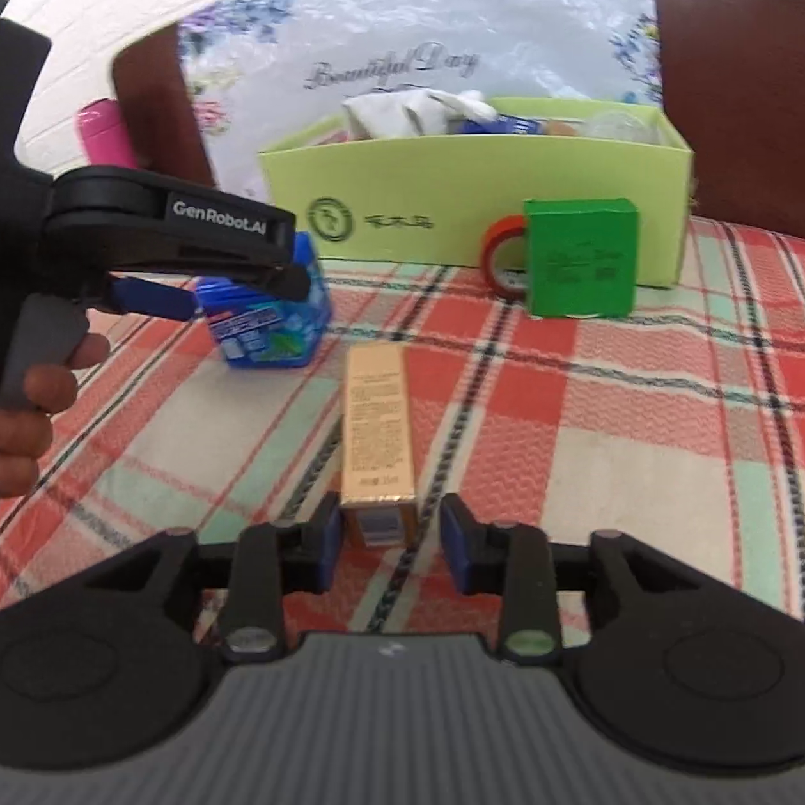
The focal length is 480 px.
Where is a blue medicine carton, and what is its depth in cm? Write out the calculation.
Pixel: (259, 330)
Endpoints: (211, 334), (327, 288)
Apparent span = sqrt((327 - 211)^2 + (334 - 288)^2) = 125 px
True span: about 6.6 cm
Distance from the camera = focal length * true span / apparent span = 480 * 6.6 / 125 = 25.3 cm
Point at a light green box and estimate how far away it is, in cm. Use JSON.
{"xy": [397, 200], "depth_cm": 28.3}
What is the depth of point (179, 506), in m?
0.19
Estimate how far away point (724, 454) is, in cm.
16.4
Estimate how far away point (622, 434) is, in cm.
18.3
